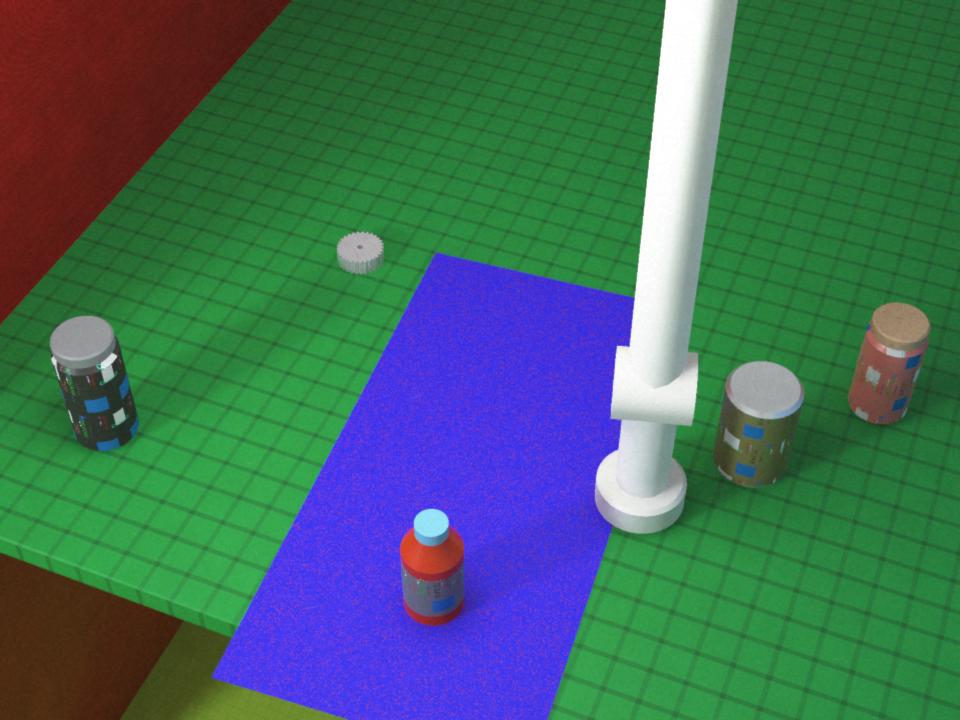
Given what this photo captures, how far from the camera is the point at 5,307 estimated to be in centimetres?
158.6

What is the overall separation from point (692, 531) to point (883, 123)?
70.8 cm

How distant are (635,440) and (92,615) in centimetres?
97.7

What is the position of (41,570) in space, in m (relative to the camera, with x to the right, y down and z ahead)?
(-0.548, 0.263, 1.818)

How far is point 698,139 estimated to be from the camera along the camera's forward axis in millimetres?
1097

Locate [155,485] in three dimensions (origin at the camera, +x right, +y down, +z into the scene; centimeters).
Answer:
(-32.0, 12.4, 143.3)

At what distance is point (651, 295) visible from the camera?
120.4 cm

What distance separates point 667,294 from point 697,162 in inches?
5.12

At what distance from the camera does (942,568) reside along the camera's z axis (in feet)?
4.483

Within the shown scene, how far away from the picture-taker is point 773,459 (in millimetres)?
1400

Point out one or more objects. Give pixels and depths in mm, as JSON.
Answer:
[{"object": "jar", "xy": [889, 363], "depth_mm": 1420}, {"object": "can", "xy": [757, 423], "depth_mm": 1361}]

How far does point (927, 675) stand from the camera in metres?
1.287

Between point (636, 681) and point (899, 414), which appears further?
point (899, 414)

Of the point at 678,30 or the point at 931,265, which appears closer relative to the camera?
the point at 678,30

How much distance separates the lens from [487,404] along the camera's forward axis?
1.506 metres

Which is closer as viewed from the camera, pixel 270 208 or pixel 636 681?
pixel 636 681

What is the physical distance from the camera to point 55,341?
4.523 feet

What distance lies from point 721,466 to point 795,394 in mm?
113
